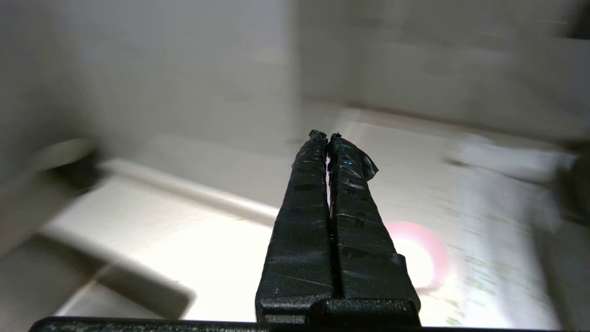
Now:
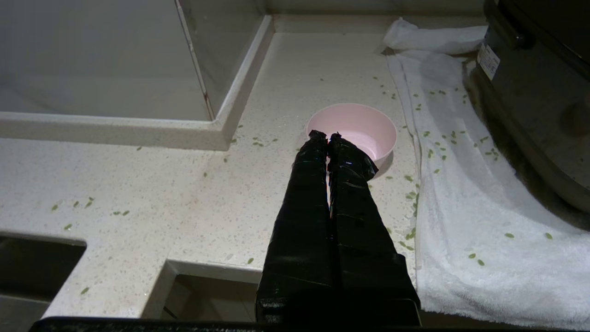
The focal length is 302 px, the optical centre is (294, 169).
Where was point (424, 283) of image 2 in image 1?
out of view
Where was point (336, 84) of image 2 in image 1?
[406, 192]
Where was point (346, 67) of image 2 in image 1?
[418, 174]
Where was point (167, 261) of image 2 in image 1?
hidden
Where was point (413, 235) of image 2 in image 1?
out of view
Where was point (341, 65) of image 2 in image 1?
[414, 172]
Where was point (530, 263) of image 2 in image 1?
out of view
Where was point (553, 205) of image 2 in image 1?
out of view
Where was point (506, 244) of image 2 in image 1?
out of view
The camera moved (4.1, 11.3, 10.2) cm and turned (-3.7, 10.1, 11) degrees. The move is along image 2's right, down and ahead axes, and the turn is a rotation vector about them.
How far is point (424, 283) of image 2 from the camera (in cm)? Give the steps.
Same point in image 1: out of view, so can't triangulate
Depth ≈ 28.7 cm
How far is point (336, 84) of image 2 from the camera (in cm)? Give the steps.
Same point in image 1: (406, 192)
Lens distortion: small
Without the rotation = (406, 192) rotated by (3.7, -10.1, -11) degrees = (349, 156)
Disparity in y = 156 - 84 = 72 px
Pixels from centre = 156 - 169 = -13 px
Depth = (focal length · move down - pixels from centre · move ahead) / disparity = (302 · 11.3 - (-13) · 10.2) / 72 = (3412.6 - (-132.6)) / 72 = 3545.2 / 72 = 49.2 cm
